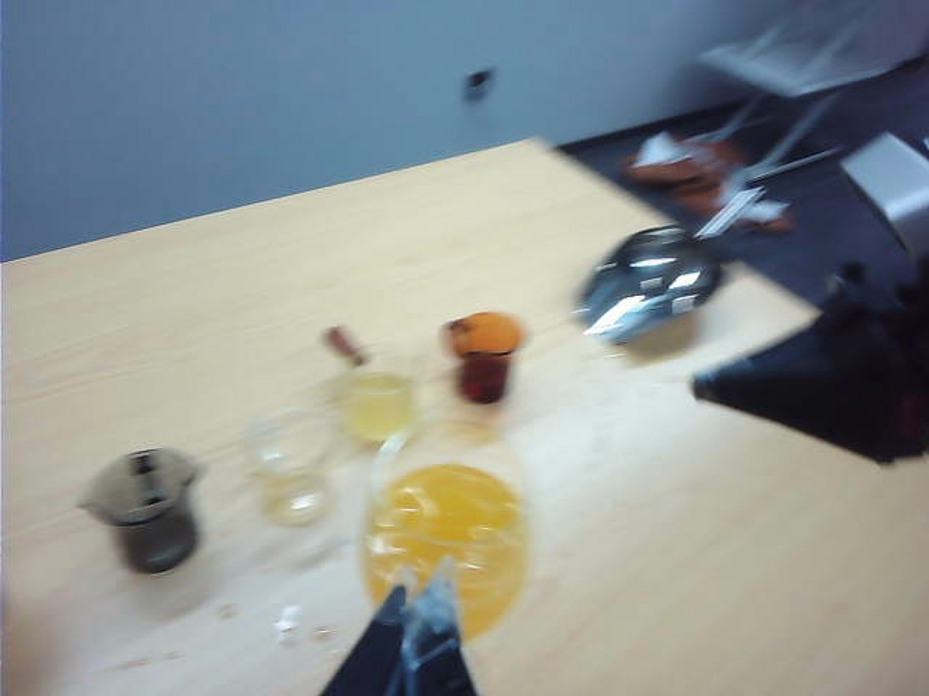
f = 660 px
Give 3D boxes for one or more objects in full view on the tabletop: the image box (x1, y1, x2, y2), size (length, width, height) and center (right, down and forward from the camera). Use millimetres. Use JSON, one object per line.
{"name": "dark liquid cup", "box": [116, 494, 197, 574], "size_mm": [43, 12, 56], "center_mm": [-192, 124, 423]}
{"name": "small glass cup", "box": [341, 347, 415, 442], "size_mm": [109, 57, 42], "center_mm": [-73, 25, 563]}
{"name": "dark liquid cup", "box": [459, 354, 509, 403], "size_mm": [42, 12, 54], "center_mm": [15, 27, 564]}
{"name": "small glass cup", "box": [446, 312, 524, 405], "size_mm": [59, 57, 62], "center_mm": [16, 12, 575]}

